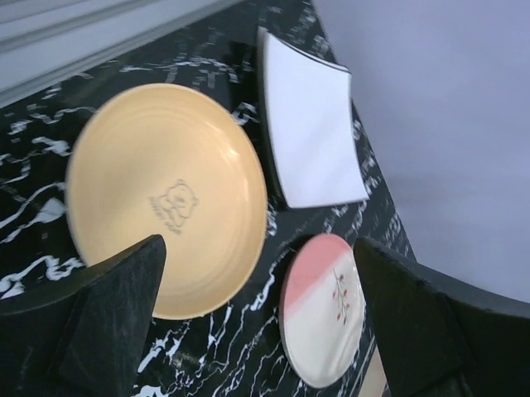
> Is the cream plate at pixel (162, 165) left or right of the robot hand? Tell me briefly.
The lateral correction needed for the cream plate at pixel (162, 165) is to the left.
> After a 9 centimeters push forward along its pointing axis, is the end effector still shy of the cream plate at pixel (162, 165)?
Yep
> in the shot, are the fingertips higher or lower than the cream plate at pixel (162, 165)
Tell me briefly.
The fingertips are lower in the shot.
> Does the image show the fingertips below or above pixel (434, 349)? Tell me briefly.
The fingertips appear above pixel (434, 349) in the image.
